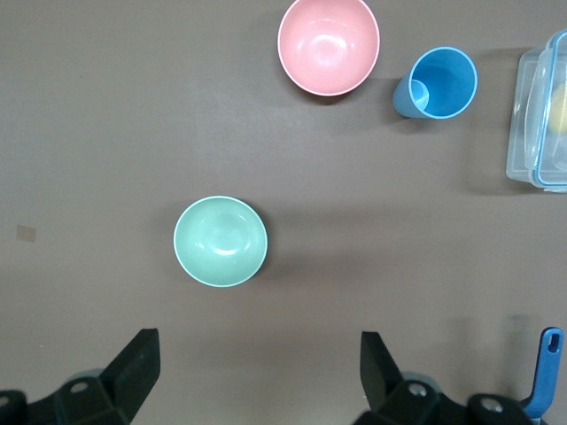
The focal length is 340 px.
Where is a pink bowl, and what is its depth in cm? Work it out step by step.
Location: (328, 37)
Edges: (278, 47), (378, 47)
Apparent size = 378 − 278 = 100 px
Real size ≈ 13.5 cm
Distance from the camera = focal length × real size / apparent size = 340 × 13.5 / 100 = 45.9 cm
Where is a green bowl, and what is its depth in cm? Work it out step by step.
Location: (219, 235)
Edges: (174, 241), (267, 241)
Apparent size = 267 − 174 = 93 px
Real size ≈ 13.6 cm
Distance from the camera = focal length × real size / apparent size = 340 × 13.6 / 93 = 49.7 cm
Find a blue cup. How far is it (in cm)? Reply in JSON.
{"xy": [438, 88], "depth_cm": 48.1}
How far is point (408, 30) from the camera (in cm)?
49.6
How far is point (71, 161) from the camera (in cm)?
52.3
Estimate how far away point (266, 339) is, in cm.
57.1
